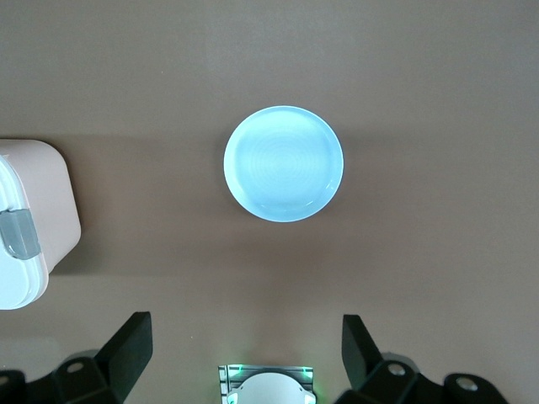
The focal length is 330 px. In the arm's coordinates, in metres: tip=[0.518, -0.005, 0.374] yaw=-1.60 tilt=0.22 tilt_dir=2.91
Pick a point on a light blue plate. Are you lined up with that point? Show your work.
Light blue plate: at (283, 153)
Spot straight below the gripper: (272, 163)
Error right in the picture ≈ 0.018 m
Error up in the picture ≈ 0.016 m
Picture right, in the arm's axes = (cos(yaw), sin(yaw)) = (cos(-1.60), sin(-1.60)) = (-0.029, -1.000)
Picture up, in the arm's axes = (-sin(yaw), cos(yaw)) = (1.000, -0.029)
Move = error right * picture right + error up * picture up = 0.018 * (-0.029, -1.000) + 0.016 * (1.000, -0.029) = (0.015, -0.018) m
New position = tip + move = (0.518, -0.005) + (0.015, -0.018) = (0.533, -0.023) m
Length of the move = sqrt(0.015^2 + (-0.018)^2) = 0.023 m
Lined up (within 0.02 m)? 0.023 >= 0.02, so no
